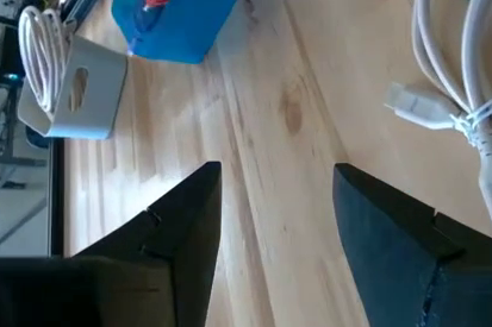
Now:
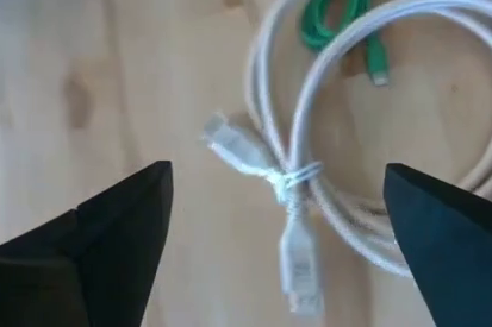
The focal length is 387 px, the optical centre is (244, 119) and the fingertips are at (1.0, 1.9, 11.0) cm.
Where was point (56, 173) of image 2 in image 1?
[286, 171]
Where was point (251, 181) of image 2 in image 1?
[444, 134]
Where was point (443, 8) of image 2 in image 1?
out of view
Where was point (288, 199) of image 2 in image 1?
[476, 139]
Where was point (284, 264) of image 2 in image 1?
[488, 204]
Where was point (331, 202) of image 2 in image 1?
out of view
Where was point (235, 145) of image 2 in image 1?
[417, 107]
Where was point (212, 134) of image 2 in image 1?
[394, 103]
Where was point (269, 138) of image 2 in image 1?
[448, 91]
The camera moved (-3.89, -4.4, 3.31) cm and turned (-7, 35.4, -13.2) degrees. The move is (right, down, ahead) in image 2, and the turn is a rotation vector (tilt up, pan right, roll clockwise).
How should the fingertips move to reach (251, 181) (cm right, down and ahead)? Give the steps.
Same point in image 1: (444, 134)
Lens distortion: small
Corrected for the turn = (444, 134) rotated by (7, -35.4, 13.2) degrees = (188, 101)
Shift in y = 101 - 181 = -80 px
Pixels from centre = 101 - 119 = -18 px
Depth = (focal length · move down - pixels from centre · move ahead) / shift = (387 · (-4.4) - (-18) · 3.31) / (-80) = (-1702.8 - (-59.58)) / (-80) = -1643.22 / (-80) = 20.5 cm
Right of the camera = (x - centre x) · depth / focal length = (251 - 244) · 20.5 / 387 = 0.4 cm
Down from the camera = (y - centre y) · depth / focal length = (181 - 119) · 20.5 / 387 = 3.3 cm
From the fingertips = (right, down, depth) - fingertips = (0.4, 3.3, 20.5) - (1.0, 1.9, 11.0) = (-0.6, 1.4, 9.5) cm
Between the fingers? no
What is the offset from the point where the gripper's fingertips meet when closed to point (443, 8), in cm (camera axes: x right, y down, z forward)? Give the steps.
Same point in image 1: out of view, so can't triangulate
Depth ≈ 19.0 cm
Right of the camera = (x - centre x) · depth / focal length = (443 - 244) · 19.0 / 387 = 9.8 cm
Down from the camera = (y - centre y) · depth / focal length = (8 - 119) · 19.0 / 387 = -5.4 cm
From the fingertips = (right, down, depth) - fingertips = (9.8, -5.4, 19.0) - (1.0, 1.9, 11.0) = (8.8, -7.3, 8.0) cm
Between the fingers? no
